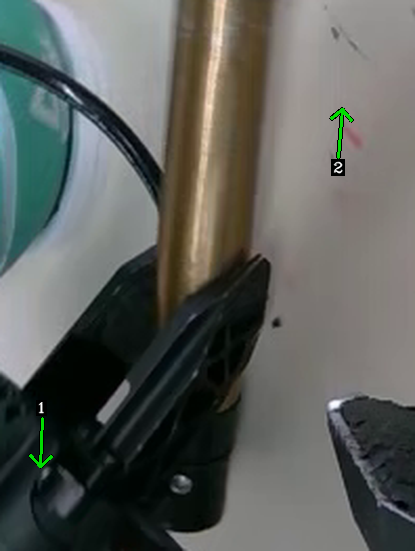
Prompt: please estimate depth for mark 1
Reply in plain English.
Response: I'd say 21.6 cm.

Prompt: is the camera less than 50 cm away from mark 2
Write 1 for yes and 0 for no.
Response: 1

